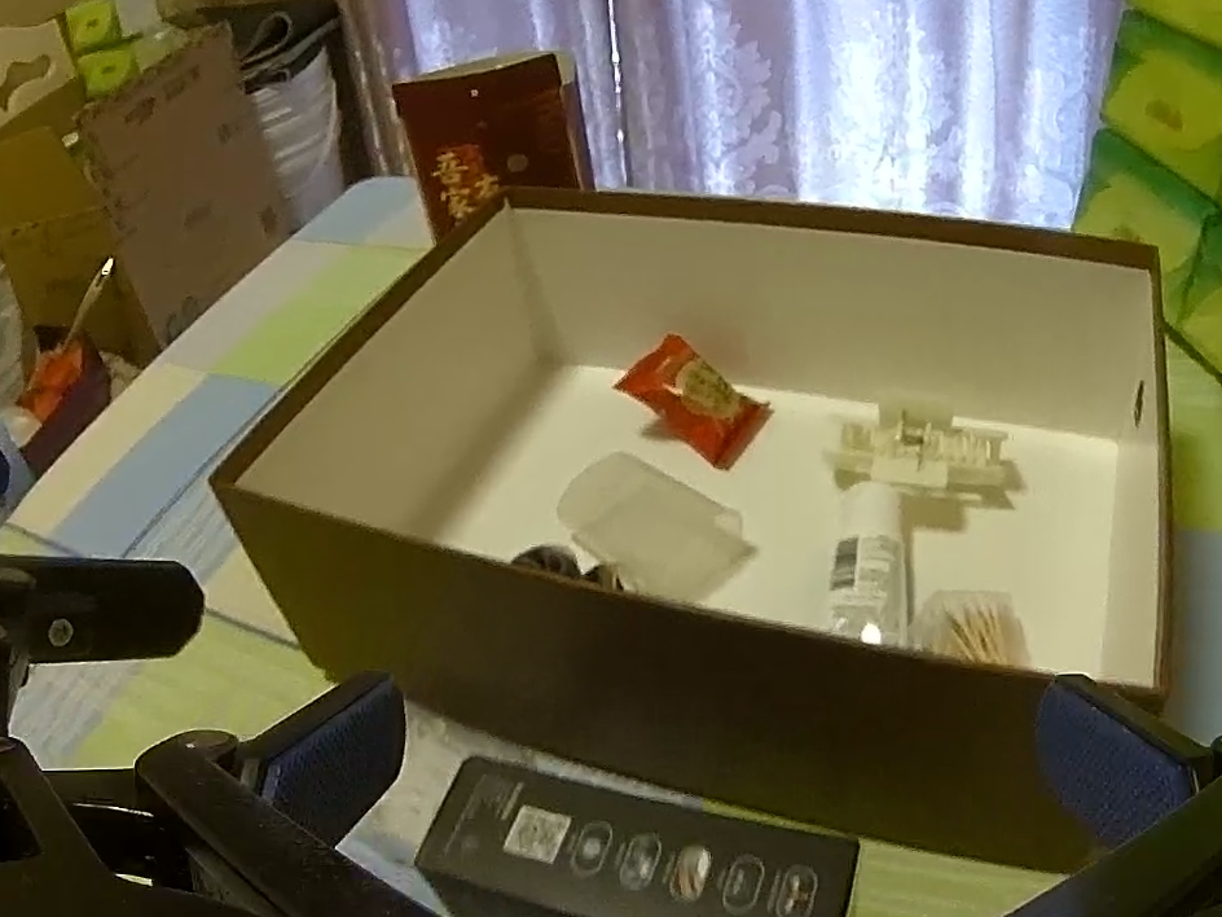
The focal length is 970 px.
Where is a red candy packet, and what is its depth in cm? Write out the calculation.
Location: (669, 380)
Endpoints: (644, 357), (745, 440)
Apparent span = √((745 - 644)² + (440 - 357)²) = 131 px
Actual span ≈ 6.8 cm
Depth = focal length × actual span / apparent span = 970 × 6.8 / 131 = 50.4 cm
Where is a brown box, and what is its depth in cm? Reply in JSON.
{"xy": [382, 496], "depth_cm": 44.2}
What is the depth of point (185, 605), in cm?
16.6
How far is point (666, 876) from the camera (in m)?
0.252
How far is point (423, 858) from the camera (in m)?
0.259
